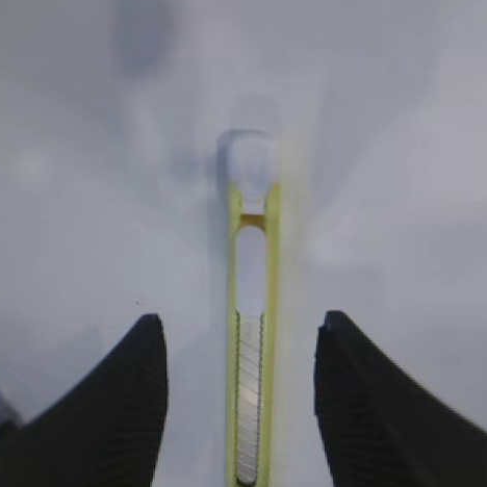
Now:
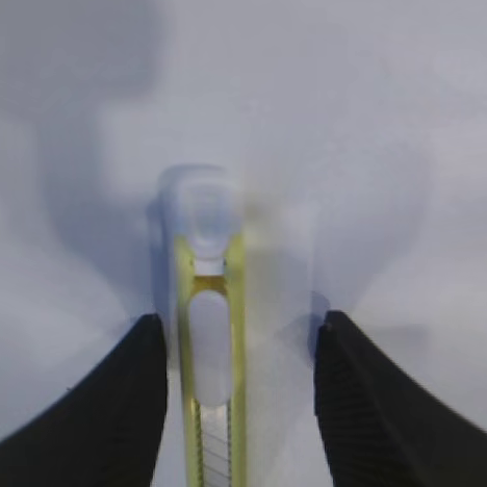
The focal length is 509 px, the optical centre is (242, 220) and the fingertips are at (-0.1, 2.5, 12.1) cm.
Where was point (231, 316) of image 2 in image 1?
[268, 249]
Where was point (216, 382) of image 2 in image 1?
[254, 298]
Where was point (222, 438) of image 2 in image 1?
[255, 347]
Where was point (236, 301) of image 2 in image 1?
[272, 240]
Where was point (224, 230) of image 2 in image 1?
[266, 177]
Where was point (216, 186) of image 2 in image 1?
[263, 144]
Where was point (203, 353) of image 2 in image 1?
[244, 274]
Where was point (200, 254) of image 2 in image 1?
[246, 197]
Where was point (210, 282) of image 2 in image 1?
[253, 219]
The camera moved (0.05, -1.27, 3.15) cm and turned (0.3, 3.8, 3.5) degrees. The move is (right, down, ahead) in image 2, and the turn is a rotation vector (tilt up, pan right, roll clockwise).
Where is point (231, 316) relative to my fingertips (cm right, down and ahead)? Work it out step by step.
Match in image 1: (268, 249)
Lens distortion: small
Corrected for the turn = (268, 249) rotated by (-0.3, -3.8, -3.5) degrees = (236, 251)
Shift in y = 251 − 316 = -65 px
Pixels from centre = 251 − 220 = 31 px
Depth = (focal length × move down − pixels from centre × move ahead) ÷ shift = (509 × (-1.27) − 31 × 3.15) ÷ (-65) = (-646.43 − 97.65) ÷ (-65) = -744.08 ÷ (-65) = 11.4 cm
Right of the camera = (x − centre x) × depth ÷ focal length = (231 − 242) × 11.4 ÷ 509 = -0.2 cm
Down from the camera = (y − centre y) × depth ÷ focal length = (316 − 220) × 11.4 ÷ 509 = 2.2 cm
From the fingertips = (right, down, depth) − fingertips = (-0.2, 2.2, 11.4) − (-0.1, 2.5, 12.1) = (-0.1, -0.3, -0.7) cm
Between the fingers? yes
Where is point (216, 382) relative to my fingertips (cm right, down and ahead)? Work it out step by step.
Match in image 1: (254, 298)
Lens distortion: small
Corrected for the turn = (254, 298) rotated by (-0.3, -3.8, -3.5) degrees = (225, 301)
Shift in y = 301 − 382 = -81 px
Pixels from centre = 301 − 220 = 81 px
Depth = (focal length × move down − pixels from centre × move ahead) ÷ shift = (509 × (-1.27) − 81 × 3.15) ÷ (-81) = (-646.43 − 255.15) ÷ (-81) = -901.58 ÷ (-81) = 11.1 cm
Right of the camera = (x − centre x) × depth ÷ focal length = (216 − 242) × 11.1 ÷ 509 = -0.6 cm
Down from the camera = (y − centre y) × depth ÷ focal length = (382 − 220) × 11.1 ÷ 509 = 3.5 cm
From the fingertips = (right, down, depth) − fingertips = (-0.6, 3.5, 11.1) − (-0.1, 2.5, 12.1) = (-0.5, 1.0, -1.0) cm
Between the fingers? yes
